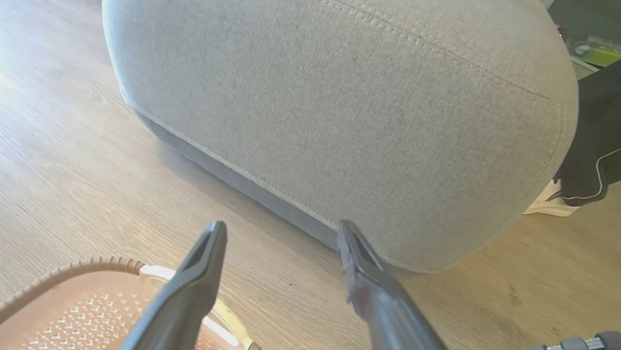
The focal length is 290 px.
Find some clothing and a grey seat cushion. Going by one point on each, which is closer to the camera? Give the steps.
Clothing: pixel (604, 113), depth ≈ 52.1 cm
Grey seat cushion: pixel (384, 105), depth ≈ 24.9 cm
Compare the depths: 24.9 < 52.1
Closer: grey seat cushion
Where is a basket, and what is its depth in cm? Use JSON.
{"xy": [49, 337], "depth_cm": 25.0}
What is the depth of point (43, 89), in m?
0.597
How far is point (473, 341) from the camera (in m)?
0.442
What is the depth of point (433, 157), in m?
0.252
